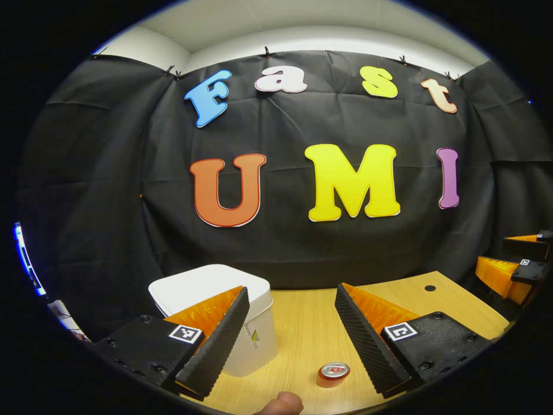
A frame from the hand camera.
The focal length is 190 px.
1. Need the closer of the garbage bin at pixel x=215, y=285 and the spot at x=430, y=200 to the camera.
The garbage bin at pixel x=215, y=285 is nearer.
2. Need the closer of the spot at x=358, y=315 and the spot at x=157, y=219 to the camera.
The spot at x=358, y=315 is nearer.
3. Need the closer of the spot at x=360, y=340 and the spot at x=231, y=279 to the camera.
The spot at x=360, y=340 is nearer.
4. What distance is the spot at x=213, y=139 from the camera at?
It's roughly 67.9 centimetres from the lens.
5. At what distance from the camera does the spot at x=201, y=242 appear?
Roughly 68.2 centimetres.
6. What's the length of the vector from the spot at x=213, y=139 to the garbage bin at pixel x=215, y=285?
It comes to 62.5 centimetres.
